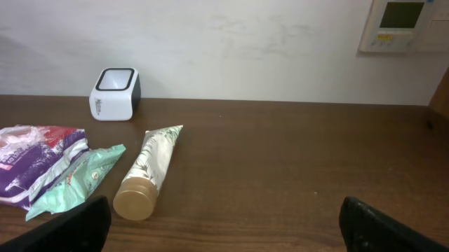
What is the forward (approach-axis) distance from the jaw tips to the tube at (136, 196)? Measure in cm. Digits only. 14
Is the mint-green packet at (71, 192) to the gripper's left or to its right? left
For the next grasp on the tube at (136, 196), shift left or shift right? left
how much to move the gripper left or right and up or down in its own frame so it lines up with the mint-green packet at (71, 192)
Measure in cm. left 19 / down 12
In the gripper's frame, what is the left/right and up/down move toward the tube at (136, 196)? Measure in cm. left 10 / down 12
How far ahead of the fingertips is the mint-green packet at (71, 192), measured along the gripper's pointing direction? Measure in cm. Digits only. 15
